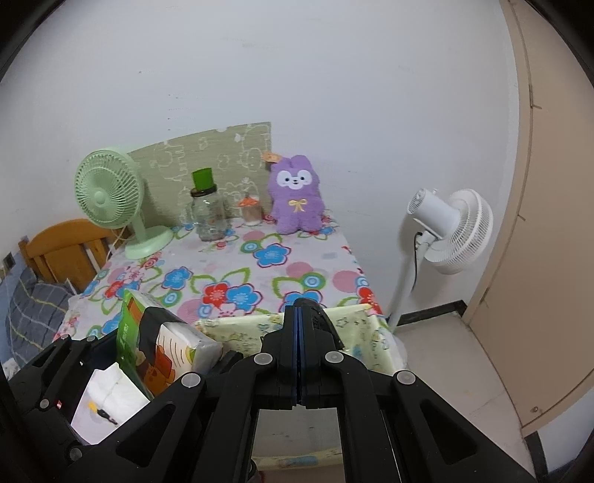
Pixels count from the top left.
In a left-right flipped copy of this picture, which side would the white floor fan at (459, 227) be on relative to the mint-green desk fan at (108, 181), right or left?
left
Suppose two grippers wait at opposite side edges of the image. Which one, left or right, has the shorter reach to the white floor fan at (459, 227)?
right
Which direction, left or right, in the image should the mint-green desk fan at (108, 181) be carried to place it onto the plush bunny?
right
